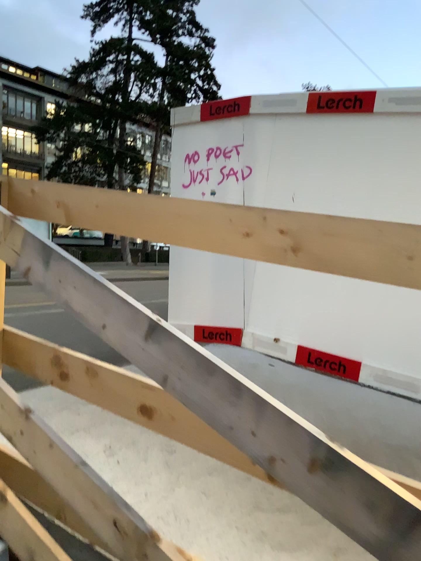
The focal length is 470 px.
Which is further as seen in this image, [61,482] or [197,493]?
[197,493]

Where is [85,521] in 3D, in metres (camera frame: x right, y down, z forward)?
(-0.32, 0.63, 1.19)

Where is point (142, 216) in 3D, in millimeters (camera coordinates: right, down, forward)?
(-186, -159, 1291)

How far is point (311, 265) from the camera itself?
41.2 inches

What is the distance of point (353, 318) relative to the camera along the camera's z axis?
11.4ft

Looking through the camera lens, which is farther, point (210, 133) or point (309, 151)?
point (210, 133)

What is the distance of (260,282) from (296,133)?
48.5 inches

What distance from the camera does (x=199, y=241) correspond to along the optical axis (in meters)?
1.21

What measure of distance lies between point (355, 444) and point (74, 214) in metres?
1.79

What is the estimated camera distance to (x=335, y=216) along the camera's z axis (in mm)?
1007

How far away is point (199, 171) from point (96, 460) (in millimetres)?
2869

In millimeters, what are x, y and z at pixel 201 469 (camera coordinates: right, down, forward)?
(-33, 807, 1932)

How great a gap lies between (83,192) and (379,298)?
2553 millimetres

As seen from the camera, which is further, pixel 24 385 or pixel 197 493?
pixel 24 385

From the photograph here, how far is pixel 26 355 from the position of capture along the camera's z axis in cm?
155

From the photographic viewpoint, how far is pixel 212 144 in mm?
4074

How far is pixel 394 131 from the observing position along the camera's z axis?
10.7ft

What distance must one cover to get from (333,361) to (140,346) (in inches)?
108

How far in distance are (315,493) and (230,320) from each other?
3208 mm

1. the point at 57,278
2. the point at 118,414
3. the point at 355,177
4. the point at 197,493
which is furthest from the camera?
the point at 355,177

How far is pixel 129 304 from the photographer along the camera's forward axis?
1.09m

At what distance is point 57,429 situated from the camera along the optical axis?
2.00 meters

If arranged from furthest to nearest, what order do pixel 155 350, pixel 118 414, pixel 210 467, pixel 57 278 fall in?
pixel 210 467, pixel 118 414, pixel 57 278, pixel 155 350
